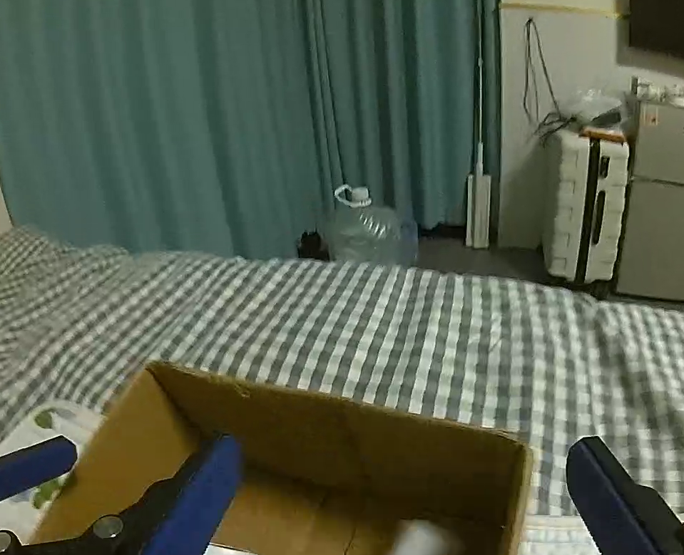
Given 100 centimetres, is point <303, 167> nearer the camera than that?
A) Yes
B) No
B) No
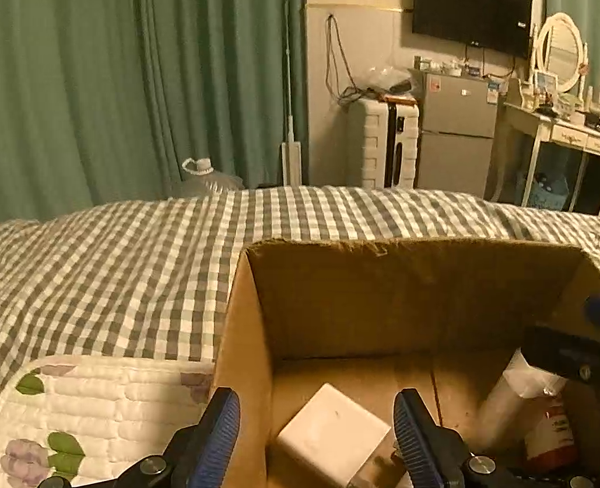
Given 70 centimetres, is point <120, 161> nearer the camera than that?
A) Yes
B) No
B) No
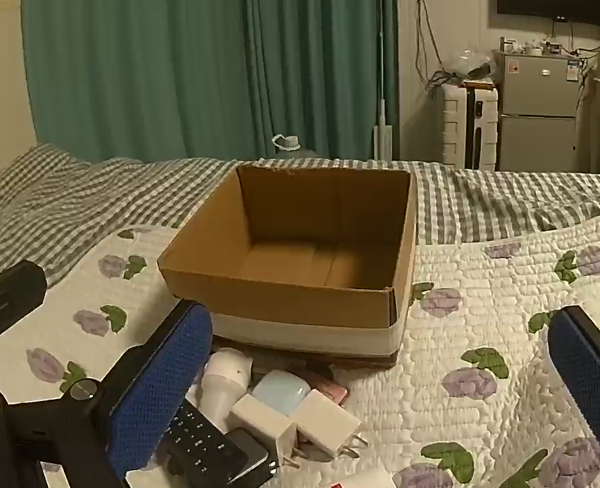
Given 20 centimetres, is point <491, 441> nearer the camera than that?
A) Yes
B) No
B) No
